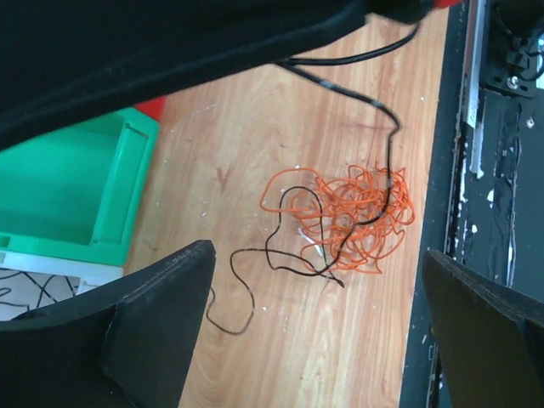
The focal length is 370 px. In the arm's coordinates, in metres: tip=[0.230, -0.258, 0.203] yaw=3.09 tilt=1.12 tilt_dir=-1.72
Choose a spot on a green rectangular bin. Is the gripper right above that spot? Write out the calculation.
Green rectangular bin: at (45, 199)
Spot straight below the gripper: (278, 276)
Gap right in the image: about -0.197 m
Gap up in the image: about 0.057 m
Image right, in the arm's axes = (cos(yaw), sin(yaw)) = (cos(3.09), sin(3.09)) = (-0.999, 0.052)
Image up, in the arm's axes = (-sin(yaw), cos(yaw)) = (-0.052, -0.999)
Move = gap right * image right + gap up * image up = -0.197 * (-0.999, 0.052) + 0.057 * (-0.052, -0.999) = (0.194, -0.067) m
Goal = tip + move = (0.230, -0.258) + (0.194, -0.067) = (0.424, -0.325) m
Length of the move = sqrt(0.194^2 + (-0.067)^2) = 0.205 m
Lined up (within 0.02 m)? 0.205 >= 0.02, so no
